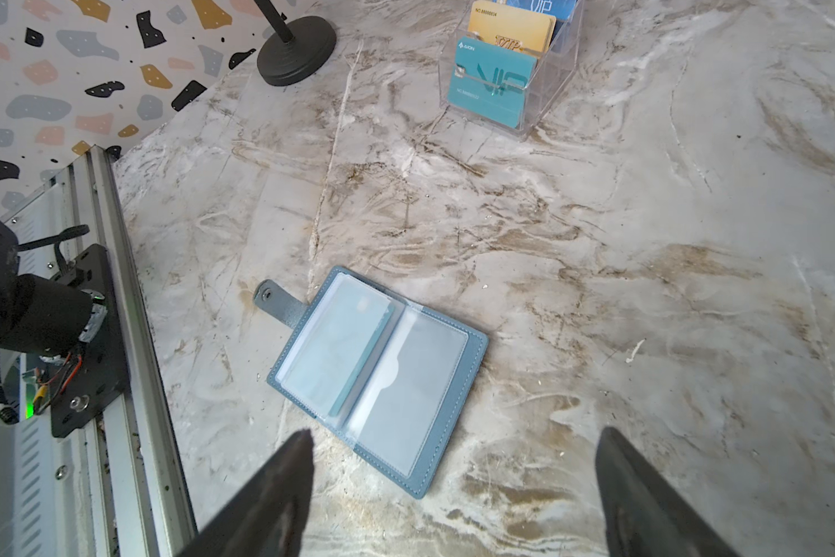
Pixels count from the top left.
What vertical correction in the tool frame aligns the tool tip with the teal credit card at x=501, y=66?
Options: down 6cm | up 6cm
up 6cm
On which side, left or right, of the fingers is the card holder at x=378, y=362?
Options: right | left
left
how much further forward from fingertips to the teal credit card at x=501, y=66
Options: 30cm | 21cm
30cm
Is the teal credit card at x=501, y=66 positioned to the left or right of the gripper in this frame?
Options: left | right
right
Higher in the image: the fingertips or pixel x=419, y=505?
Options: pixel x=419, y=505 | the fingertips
the fingertips
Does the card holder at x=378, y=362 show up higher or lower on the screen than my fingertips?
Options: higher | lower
higher
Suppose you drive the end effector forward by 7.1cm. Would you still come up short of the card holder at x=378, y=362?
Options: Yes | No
Yes
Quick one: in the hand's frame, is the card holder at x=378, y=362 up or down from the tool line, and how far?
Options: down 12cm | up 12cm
down 12cm
